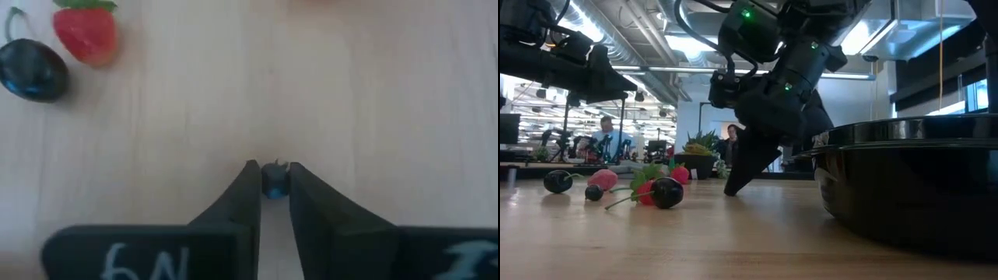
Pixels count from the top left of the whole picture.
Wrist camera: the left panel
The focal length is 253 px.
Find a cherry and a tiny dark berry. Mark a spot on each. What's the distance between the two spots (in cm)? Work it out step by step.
Cherry: pixel (31, 70), depth: about 10.0 cm
Tiny dark berry: pixel (274, 184), depth: about 10.3 cm
Gap in the image plane: about 10.8 cm
Depth gap = 10.3 - 10.0 = 0.3 cm
Total distance = sqrt(gap in the image plane^2 + depth gap^2) = sqrt(10.8^2 + 0.3^2) = 10.8 cm
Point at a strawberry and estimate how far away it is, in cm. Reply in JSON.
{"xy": [86, 31], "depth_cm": 10.6}
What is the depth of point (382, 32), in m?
0.114
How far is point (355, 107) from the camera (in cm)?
11.1
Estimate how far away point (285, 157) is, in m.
0.109
